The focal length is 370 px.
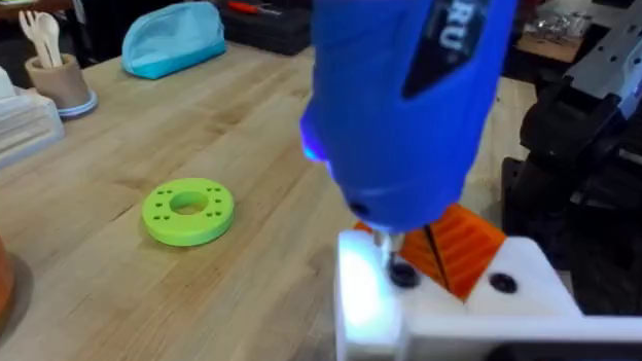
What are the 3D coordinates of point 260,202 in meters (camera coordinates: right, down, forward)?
(-0.069, 0.025, 0.426)

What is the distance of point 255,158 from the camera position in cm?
49.2

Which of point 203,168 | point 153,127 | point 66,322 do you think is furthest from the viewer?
point 153,127

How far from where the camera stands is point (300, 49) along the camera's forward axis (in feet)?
2.757

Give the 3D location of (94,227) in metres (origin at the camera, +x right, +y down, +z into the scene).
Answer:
(-0.224, 0.047, 0.368)

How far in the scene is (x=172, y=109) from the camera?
57.2 centimetres

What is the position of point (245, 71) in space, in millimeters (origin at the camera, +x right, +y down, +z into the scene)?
(-145, -209, 720)

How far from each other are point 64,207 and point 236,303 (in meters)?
0.218

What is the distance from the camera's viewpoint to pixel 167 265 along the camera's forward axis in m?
0.342

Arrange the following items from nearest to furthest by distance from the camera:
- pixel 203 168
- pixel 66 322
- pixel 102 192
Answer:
pixel 66 322
pixel 102 192
pixel 203 168

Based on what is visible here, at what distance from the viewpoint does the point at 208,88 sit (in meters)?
0.641

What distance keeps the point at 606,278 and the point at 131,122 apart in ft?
1.988

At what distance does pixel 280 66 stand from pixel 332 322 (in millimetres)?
574

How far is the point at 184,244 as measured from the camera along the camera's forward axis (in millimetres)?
358

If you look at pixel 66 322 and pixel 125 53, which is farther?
pixel 125 53

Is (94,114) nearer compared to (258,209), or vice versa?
(258,209)

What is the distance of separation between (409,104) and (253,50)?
797mm

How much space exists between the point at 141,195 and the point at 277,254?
17.1 cm

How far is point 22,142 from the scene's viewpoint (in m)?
0.443

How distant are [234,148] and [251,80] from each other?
0.754 feet

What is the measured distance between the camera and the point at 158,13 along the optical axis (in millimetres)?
634

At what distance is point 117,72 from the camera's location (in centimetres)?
65.2

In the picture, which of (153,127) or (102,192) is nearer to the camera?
(102,192)
